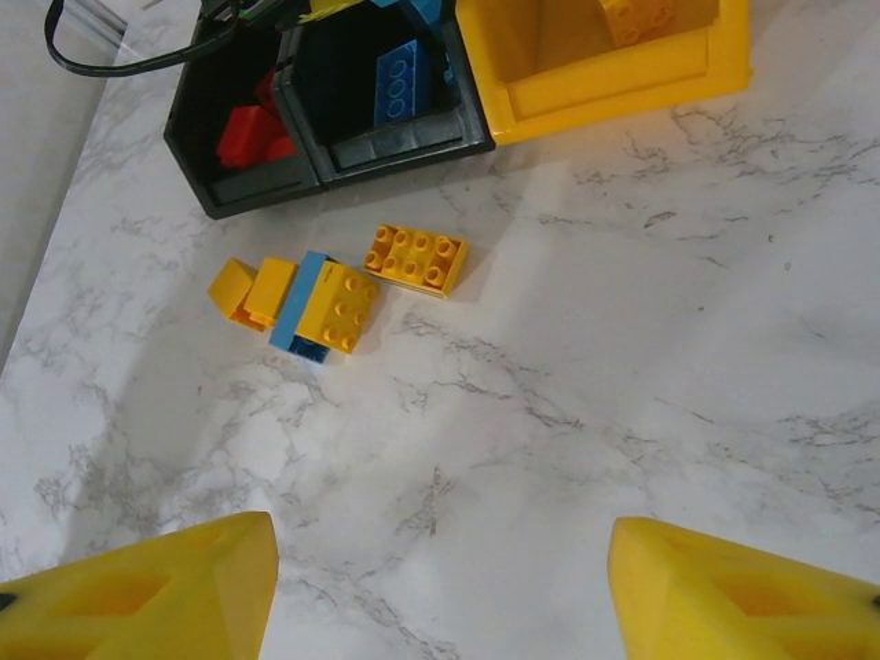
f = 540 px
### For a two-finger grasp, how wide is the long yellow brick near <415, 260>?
Around 1.2 inches

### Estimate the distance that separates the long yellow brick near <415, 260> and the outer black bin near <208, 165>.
Around 8.1 inches

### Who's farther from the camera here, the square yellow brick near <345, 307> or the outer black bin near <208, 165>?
The outer black bin

